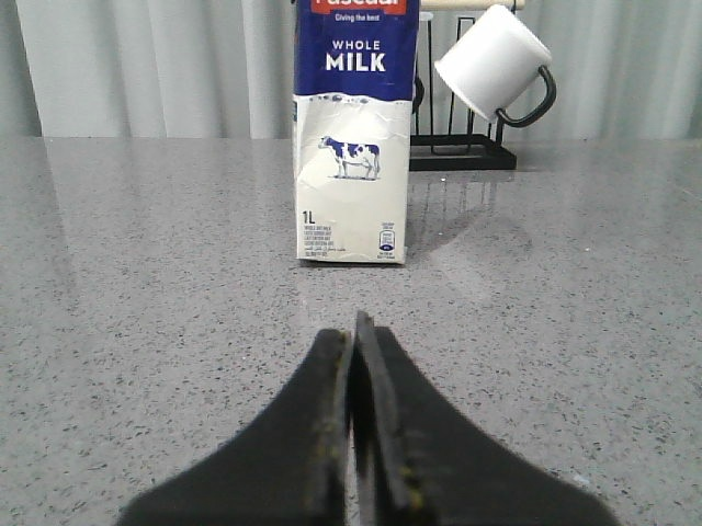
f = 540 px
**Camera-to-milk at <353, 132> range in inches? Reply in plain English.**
13.1 inches from the camera.

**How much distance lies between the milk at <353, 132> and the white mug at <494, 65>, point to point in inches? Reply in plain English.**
10.3 inches or so.

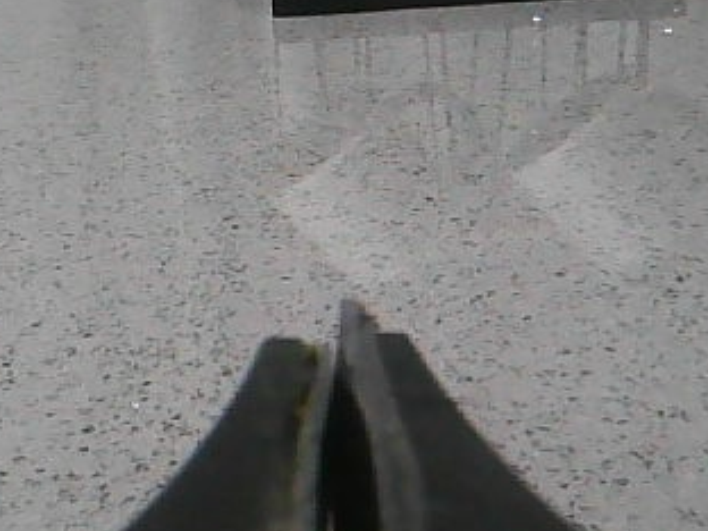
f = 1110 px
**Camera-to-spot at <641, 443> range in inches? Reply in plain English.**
10.1 inches from the camera.

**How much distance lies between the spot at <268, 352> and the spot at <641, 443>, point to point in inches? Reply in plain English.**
6.3 inches or so.

